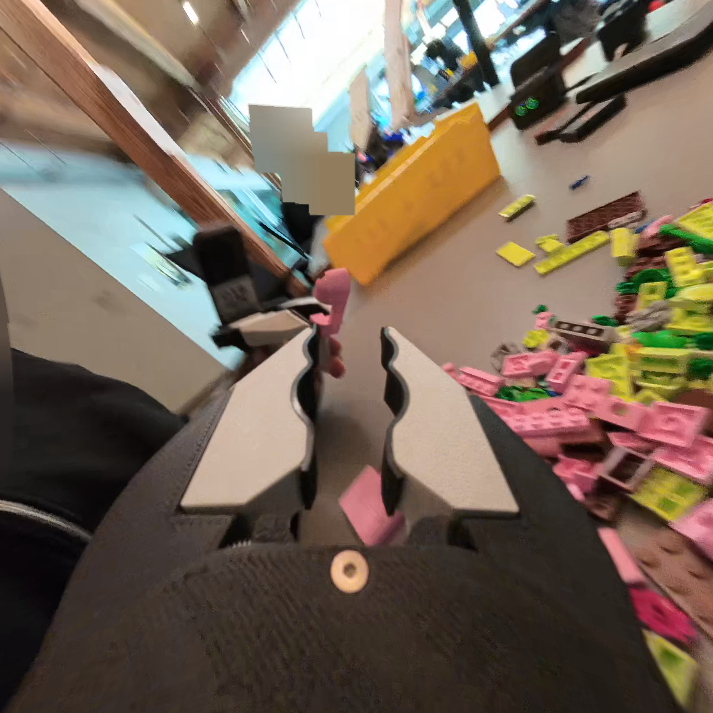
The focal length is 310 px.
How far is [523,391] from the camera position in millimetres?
190

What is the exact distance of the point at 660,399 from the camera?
0.130 meters

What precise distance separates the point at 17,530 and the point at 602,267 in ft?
1.275

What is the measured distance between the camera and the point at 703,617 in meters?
0.092

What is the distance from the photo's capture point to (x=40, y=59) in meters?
1.376

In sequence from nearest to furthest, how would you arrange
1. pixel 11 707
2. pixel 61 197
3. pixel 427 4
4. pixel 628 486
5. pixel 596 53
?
pixel 11 707 → pixel 628 486 → pixel 596 53 → pixel 61 197 → pixel 427 4

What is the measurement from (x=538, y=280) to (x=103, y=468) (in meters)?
0.366

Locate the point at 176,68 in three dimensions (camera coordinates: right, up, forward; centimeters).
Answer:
(-242.3, 385.3, 414.3)

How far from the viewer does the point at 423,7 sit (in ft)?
14.997

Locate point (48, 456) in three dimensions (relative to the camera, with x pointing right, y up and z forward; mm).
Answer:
(-213, -69, 211)

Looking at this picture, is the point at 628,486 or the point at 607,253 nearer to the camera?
the point at 628,486

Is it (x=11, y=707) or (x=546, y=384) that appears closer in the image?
(x=11, y=707)

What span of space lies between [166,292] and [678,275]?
15.958 ft

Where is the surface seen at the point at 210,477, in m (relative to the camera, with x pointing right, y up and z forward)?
(-0.032, -0.027, 0.068)

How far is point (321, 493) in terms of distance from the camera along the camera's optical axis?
0.811ft

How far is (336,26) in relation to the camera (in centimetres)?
494.8

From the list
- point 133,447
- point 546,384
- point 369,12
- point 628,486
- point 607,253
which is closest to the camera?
point 628,486

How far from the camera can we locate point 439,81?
3.728m

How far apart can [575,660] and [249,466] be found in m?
0.063

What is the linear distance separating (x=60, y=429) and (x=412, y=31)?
6751mm

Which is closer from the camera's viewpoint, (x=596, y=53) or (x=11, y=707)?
(x=11, y=707)

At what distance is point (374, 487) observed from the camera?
0.667ft

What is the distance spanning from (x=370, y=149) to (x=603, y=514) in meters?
1.227
